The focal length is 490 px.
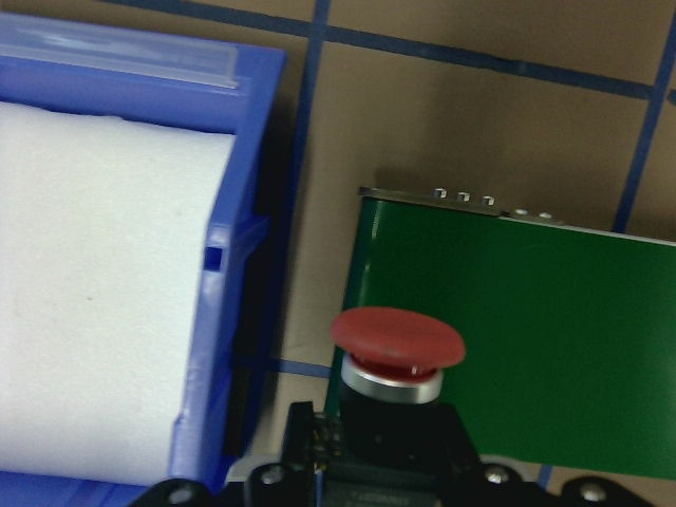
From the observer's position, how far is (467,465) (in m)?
0.118

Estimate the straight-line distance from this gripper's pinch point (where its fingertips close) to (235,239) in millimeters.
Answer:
110

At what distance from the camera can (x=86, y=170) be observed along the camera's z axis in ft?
1.032

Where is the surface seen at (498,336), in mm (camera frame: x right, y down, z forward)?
(96, 49, 300)

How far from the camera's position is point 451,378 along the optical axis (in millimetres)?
304

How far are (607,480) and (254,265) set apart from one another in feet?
0.930

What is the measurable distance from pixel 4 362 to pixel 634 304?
41.5cm

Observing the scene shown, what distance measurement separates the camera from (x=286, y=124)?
13.41 inches

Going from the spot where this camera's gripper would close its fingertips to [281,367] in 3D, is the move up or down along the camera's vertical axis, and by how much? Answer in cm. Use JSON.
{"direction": "down", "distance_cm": 2.8}

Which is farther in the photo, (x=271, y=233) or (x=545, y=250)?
(x=271, y=233)

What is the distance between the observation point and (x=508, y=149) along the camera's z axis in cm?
34.5

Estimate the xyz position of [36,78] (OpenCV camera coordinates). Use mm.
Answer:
(-175, -102, 281)

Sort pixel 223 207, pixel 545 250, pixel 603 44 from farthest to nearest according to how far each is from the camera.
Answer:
pixel 603 44
pixel 545 250
pixel 223 207

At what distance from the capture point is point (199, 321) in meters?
0.221

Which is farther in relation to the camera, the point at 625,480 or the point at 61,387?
the point at 625,480

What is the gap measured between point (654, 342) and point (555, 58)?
0.197m

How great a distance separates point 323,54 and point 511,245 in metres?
0.177

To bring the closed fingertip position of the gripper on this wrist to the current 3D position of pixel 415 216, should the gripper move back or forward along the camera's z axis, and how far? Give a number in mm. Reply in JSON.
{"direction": "forward", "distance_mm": 123}

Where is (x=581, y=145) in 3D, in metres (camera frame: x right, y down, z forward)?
(0.169, -0.078, 0.344)

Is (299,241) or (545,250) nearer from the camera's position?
(545,250)

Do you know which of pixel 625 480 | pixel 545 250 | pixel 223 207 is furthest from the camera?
pixel 625 480

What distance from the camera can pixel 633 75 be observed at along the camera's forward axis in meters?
0.336

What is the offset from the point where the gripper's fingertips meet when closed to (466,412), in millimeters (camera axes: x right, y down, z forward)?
(66, 41, 147)

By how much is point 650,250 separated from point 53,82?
363 mm

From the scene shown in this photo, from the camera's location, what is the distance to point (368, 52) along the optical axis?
33.2cm

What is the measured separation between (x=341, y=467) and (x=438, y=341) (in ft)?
0.142

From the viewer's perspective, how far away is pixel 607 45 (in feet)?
1.089
